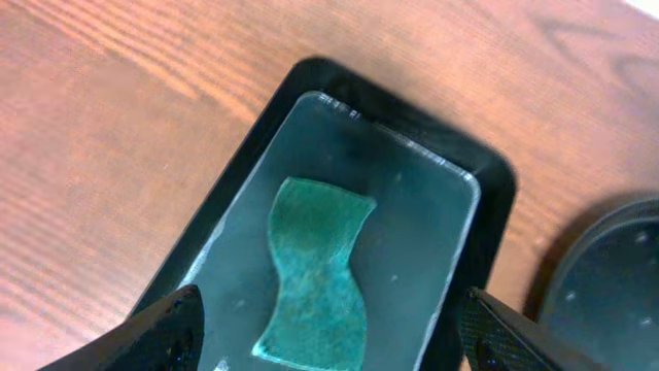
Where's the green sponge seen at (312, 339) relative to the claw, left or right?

Left.

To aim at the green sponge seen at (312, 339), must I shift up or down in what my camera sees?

Down.

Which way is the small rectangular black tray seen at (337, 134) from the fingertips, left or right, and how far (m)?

Right 0.005 m.

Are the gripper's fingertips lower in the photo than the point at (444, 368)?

No.

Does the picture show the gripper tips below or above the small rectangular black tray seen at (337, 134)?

Below.

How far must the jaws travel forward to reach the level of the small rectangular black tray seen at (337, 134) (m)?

0.188 m.

